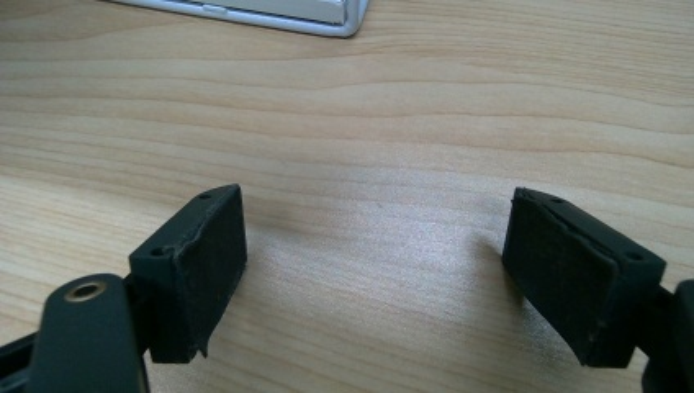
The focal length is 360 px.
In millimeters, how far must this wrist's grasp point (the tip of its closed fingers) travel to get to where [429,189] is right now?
20

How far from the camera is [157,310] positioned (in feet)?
0.207

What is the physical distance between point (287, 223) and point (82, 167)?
0.237 ft

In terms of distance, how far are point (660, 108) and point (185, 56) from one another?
0.600 ft

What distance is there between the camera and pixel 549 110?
0.429ft

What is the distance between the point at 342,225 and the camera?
109 millimetres

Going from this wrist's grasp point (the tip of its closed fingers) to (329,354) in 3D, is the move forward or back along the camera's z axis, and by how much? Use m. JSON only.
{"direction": "back", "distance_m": 0.021}

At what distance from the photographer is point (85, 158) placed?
0.119m

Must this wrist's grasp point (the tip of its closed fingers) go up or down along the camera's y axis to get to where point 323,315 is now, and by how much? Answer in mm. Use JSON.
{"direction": "down", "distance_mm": 26}

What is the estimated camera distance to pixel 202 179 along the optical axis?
0.116 m

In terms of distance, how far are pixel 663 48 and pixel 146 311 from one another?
0.205m

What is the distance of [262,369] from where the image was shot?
0.090 m

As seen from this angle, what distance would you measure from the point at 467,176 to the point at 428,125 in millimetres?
23

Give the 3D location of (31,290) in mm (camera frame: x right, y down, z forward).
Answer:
(-88, 26, 98)

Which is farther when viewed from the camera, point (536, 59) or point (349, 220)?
point (536, 59)

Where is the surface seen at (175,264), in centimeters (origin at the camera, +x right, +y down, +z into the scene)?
(-2.9, 1.2, 6.1)

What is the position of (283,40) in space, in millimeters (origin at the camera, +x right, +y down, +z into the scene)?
(-26, -64, 146)

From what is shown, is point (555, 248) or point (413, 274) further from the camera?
point (413, 274)

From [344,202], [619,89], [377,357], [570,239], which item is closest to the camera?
[570,239]

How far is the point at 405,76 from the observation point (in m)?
0.138

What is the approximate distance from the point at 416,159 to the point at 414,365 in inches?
2.49

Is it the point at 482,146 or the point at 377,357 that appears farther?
the point at 482,146

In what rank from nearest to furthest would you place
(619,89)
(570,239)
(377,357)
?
(570,239)
(377,357)
(619,89)

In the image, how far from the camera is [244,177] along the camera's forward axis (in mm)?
116

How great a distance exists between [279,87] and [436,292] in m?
0.091

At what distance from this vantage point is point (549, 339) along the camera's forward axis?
3.70 inches

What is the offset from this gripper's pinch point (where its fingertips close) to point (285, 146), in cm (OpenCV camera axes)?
(-3.0, -2.4, 0.9)
